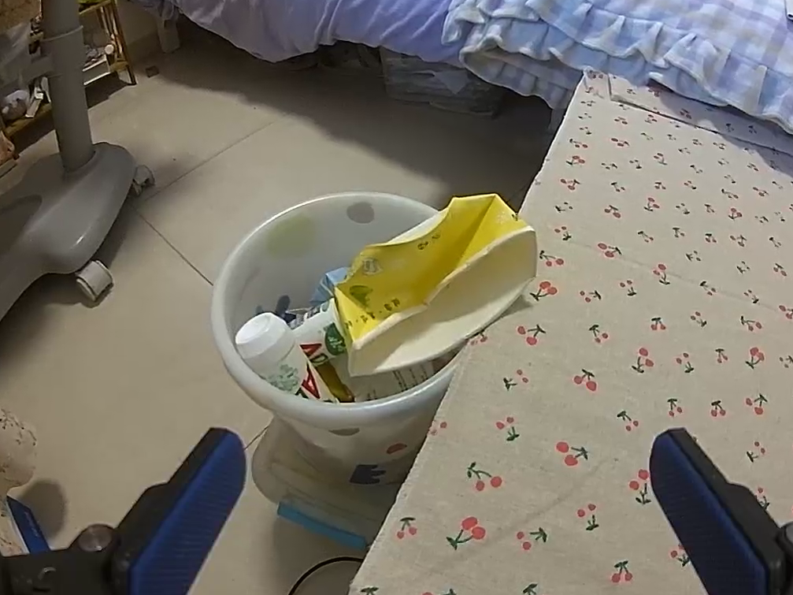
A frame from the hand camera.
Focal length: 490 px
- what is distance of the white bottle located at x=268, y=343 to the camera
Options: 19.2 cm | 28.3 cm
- 28.3 cm
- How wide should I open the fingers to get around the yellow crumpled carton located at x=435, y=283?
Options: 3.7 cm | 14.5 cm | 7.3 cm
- 7.3 cm
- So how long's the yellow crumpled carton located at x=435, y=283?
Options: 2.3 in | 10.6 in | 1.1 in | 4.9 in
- 4.9 in
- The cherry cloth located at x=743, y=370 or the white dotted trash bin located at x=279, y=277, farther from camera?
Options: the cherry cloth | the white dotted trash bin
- the white dotted trash bin
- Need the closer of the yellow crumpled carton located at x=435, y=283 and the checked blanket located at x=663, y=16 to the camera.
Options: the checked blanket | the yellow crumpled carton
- the yellow crumpled carton
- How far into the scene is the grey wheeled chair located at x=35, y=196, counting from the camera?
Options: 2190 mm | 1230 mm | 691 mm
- 691 mm
